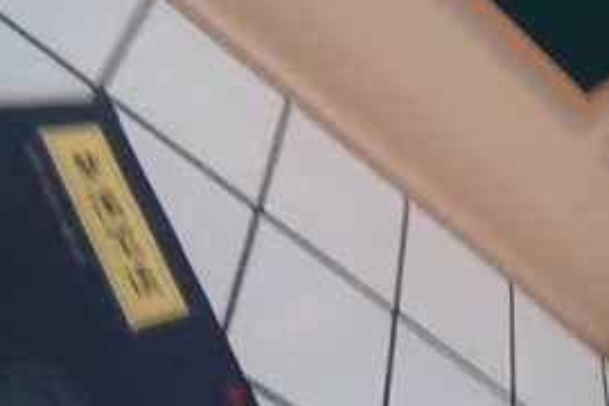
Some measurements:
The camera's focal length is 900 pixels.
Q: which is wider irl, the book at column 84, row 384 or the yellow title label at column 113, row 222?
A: The book.
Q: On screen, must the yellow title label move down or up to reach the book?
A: Down.
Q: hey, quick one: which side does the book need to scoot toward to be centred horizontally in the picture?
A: Right.
